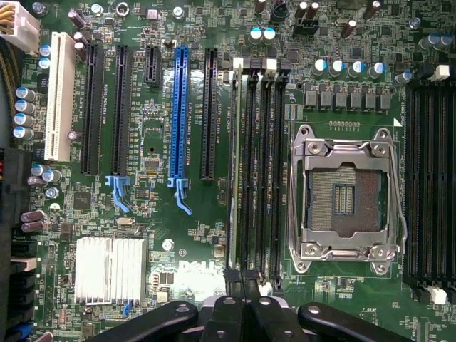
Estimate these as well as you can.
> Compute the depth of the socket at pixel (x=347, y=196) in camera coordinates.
19.5 centimetres
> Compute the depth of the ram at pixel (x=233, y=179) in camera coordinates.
18.9 centimetres
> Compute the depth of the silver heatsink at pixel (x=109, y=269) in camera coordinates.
18.5 centimetres
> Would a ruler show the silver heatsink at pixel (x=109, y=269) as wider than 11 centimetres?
No
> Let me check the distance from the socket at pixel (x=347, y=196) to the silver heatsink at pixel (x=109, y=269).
16.9 centimetres
